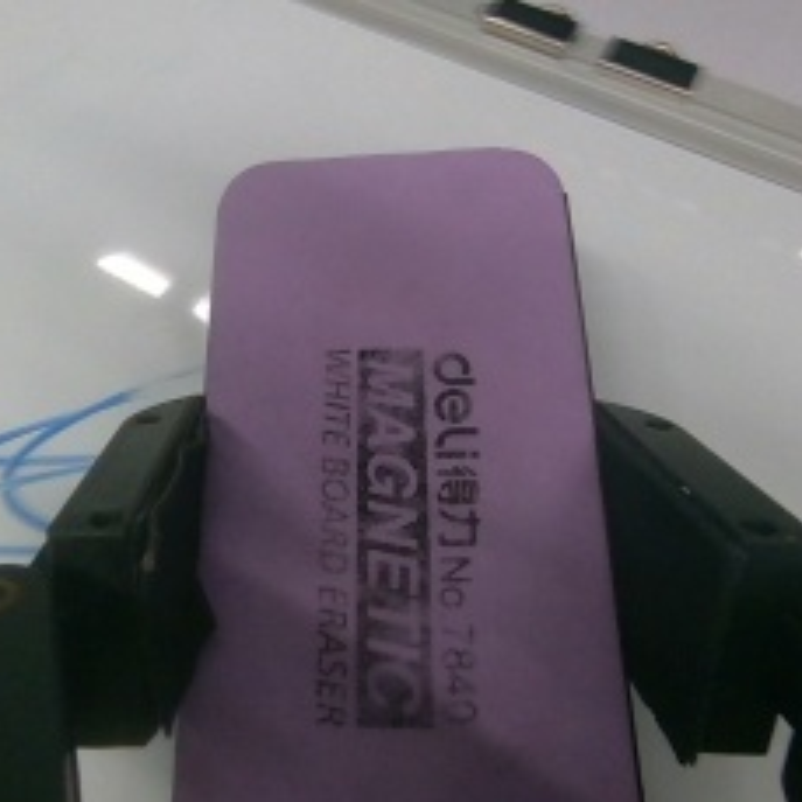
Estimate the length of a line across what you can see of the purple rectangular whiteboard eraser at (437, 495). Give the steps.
Actual size: about 4.2 cm
Edges: (208, 495), (597, 495)
Apparent size = 597 - 208 = 389 px
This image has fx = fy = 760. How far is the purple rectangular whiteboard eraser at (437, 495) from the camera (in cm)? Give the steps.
Depth = focal length * actual size / apparent size = 760 * 4.2 / 389 = 8.2 cm
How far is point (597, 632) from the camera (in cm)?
7.7
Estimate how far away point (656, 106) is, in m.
0.147
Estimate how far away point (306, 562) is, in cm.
8.2
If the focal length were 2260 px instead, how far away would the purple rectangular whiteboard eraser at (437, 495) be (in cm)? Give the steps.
Depth = focal length * actual size / apparent size = 2260 * 4.2 / 389 = 24.4 cm
